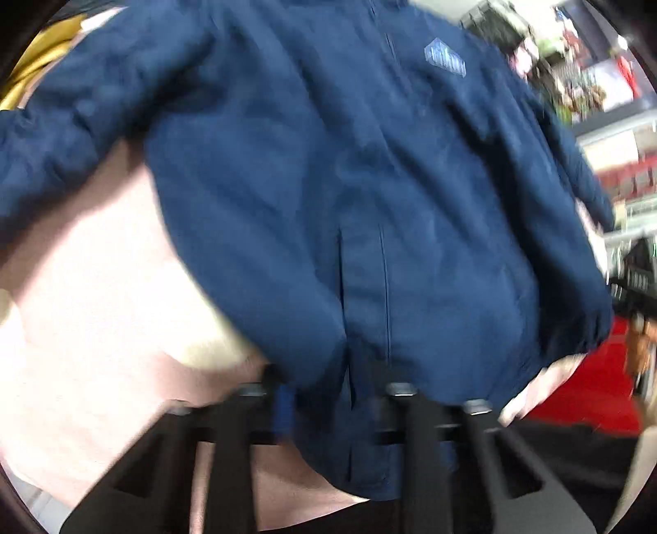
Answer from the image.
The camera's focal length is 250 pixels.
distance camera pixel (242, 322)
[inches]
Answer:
Approx. 4.4 inches
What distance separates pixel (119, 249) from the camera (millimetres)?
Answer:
Approx. 111 millimetres
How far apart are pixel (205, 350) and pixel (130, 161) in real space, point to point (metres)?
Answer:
Approx. 0.132 metres
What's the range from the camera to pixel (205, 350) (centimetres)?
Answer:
Approx. 11.9 centimetres
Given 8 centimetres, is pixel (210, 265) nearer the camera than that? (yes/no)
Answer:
No
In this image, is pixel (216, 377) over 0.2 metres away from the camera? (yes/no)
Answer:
No
